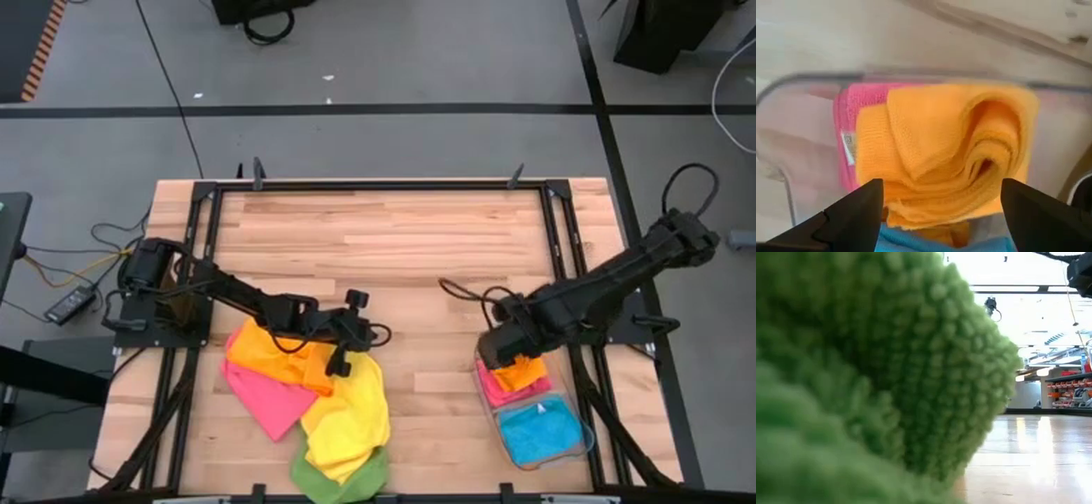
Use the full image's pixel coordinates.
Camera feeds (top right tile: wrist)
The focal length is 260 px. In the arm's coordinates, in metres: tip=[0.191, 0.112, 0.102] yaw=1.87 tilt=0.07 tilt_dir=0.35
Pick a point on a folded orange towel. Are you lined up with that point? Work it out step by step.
Folded orange towel: at (947, 151)
Going straight down, the gripper lands at: (937, 124)
Gap right in the picture ≈ 0.007 m
Gap up in the picture ≈ -0.017 m
Picture right, in the arm's axes = (cos(yaw), sin(yaw)) = (cos(1.87), sin(1.87)) = (-0.295, 0.956)
Picture up, in the arm's axes = (-sin(yaw), cos(yaw)) = (-0.956, -0.295)
Move = gap right × picture right + gap up × picture up = 0.007 × (-0.295, 0.956) + (-0.017) × (-0.956, -0.295) = (0.014, 0.012) m
Goal = tip + move = (0.191, 0.112) + (0.014, 0.012) = (0.205, 0.124) m
Length of the move = √(0.014² + 0.012²) = 0.018 m
Lined up (within 0.02 m)? 0.018 < 0.02, so yes
